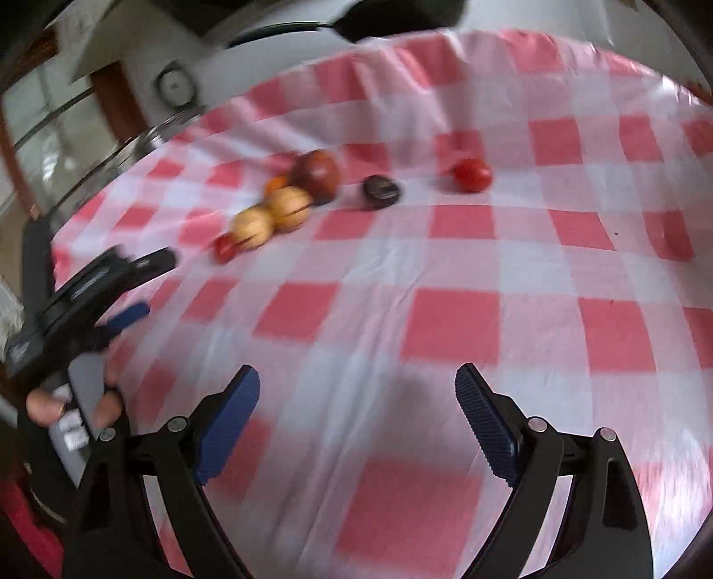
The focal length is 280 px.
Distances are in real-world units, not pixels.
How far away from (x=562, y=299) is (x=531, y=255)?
46 mm

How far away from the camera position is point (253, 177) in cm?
36.0

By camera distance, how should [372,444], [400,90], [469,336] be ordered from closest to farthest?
[372,444] → [469,336] → [400,90]

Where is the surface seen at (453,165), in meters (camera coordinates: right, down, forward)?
(0.099, -0.135, 0.250)

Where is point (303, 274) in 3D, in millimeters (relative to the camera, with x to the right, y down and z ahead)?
(-46, -18, 231)

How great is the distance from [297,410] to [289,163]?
316 millimetres

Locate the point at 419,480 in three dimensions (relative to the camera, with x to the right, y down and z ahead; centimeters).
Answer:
(2.8, 8.5, 10.3)

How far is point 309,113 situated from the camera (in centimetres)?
27.5

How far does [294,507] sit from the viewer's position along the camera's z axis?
0.105 metres

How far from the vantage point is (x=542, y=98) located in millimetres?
170

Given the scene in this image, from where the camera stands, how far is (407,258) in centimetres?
20.9

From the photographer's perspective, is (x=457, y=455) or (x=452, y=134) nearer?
(x=457, y=455)

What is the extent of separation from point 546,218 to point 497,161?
9.0 cm

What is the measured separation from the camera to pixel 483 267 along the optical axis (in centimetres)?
18.1

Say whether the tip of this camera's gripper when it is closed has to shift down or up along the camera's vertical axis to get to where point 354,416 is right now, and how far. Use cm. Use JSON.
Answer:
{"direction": "down", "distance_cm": 2.7}

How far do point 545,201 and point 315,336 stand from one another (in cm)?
24.3

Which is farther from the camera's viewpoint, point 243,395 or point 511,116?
point 511,116

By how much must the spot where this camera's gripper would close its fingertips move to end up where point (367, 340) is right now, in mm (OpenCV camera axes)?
(5, -9, 38)

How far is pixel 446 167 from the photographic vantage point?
0.909ft

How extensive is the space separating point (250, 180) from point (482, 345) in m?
0.380

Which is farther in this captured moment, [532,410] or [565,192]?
[565,192]

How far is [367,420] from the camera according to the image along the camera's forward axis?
13.2cm

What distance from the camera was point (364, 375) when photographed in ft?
0.494

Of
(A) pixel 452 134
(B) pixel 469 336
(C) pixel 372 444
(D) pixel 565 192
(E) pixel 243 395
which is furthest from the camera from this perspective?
(A) pixel 452 134

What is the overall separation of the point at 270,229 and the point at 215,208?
0.132 m

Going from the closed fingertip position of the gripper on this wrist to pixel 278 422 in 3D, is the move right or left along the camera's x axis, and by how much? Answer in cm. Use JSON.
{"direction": "left", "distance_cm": 4.7}

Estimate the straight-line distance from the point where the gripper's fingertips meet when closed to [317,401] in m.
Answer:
0.038
